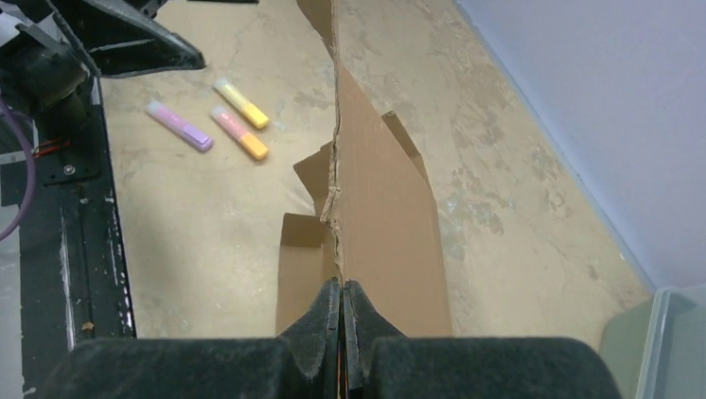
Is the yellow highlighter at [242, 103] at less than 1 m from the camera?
Yes

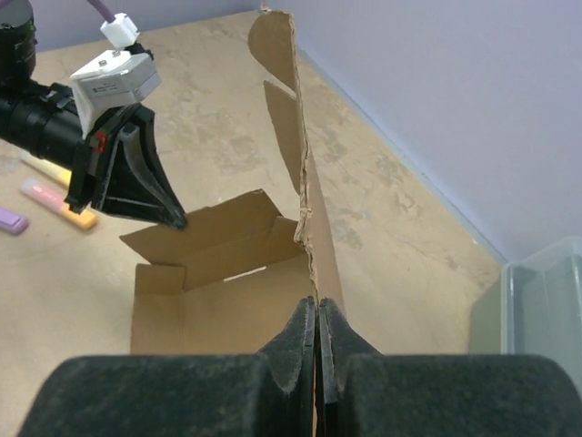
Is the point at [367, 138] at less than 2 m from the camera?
Yes

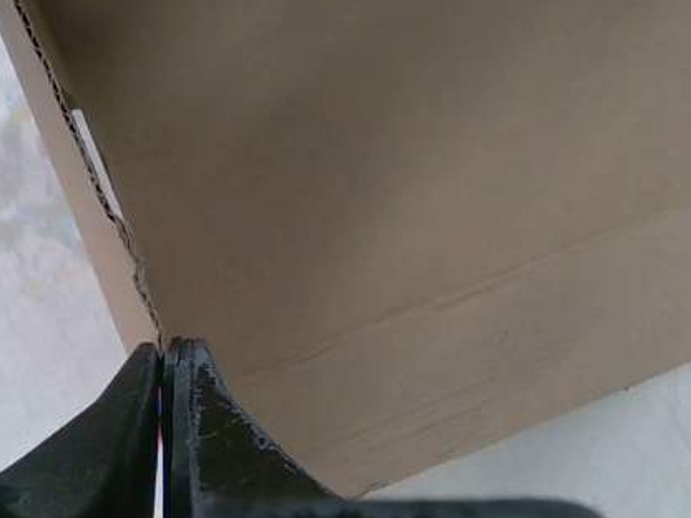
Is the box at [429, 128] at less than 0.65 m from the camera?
Yes

